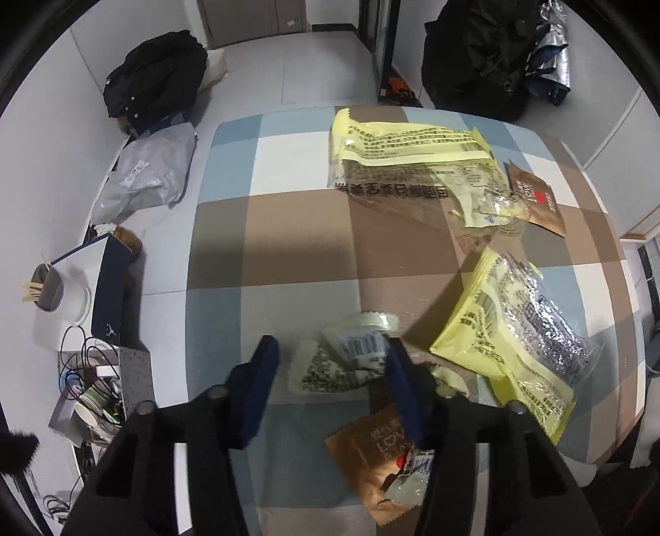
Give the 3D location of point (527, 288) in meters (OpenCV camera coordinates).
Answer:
(0.133, 0.005, 0.132)

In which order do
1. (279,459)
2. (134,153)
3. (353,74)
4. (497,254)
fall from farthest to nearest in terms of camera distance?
(353,74), (134,153), (497,254), (279,459)

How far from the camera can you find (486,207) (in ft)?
0.451

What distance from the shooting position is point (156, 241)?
624 mm

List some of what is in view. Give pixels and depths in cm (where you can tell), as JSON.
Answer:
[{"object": "checked table", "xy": [288, 247], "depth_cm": 14.0}, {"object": "larger yellow bag", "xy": [404, 148], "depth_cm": 15.9}, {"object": "black bag", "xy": [152, 86]}, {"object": "grey plastic bag", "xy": [148, 173], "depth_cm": 56.1}, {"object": "crumpled pale wrapper", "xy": [346, 363], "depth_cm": 11.0}, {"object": "brown sachet", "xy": [371, 453], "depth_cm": 10.1}]

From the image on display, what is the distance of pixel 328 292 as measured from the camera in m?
0.132

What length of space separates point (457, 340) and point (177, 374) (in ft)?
2.018

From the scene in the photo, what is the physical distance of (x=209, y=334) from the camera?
0.406 feet

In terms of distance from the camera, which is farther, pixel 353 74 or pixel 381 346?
pixel 353 74

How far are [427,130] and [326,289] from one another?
0.476 ft

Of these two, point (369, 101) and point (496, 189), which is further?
point (369, 101)

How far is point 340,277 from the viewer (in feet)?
0.442

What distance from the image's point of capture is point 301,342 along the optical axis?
4.85 inches

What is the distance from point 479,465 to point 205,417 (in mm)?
145

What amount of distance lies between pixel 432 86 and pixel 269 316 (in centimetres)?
58.2

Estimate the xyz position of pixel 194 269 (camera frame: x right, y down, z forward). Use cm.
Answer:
(-8.0, -0.7, 13.6)

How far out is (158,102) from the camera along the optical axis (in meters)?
0.553

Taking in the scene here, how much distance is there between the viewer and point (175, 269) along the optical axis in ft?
1.949
